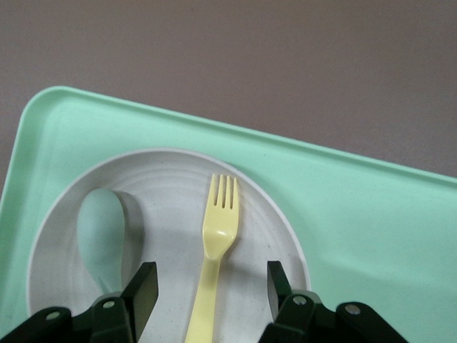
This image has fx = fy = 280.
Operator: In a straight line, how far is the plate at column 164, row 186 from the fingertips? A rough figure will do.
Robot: 8 centimetres
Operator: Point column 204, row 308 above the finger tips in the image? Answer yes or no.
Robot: No
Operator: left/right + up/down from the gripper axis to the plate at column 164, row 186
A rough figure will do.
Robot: 4 centimetres to the left, 4 centimetres up
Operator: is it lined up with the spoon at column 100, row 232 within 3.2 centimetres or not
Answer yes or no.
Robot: No
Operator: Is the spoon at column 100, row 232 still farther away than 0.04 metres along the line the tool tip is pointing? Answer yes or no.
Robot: No
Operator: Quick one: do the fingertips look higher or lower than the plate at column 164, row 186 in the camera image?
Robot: Lower
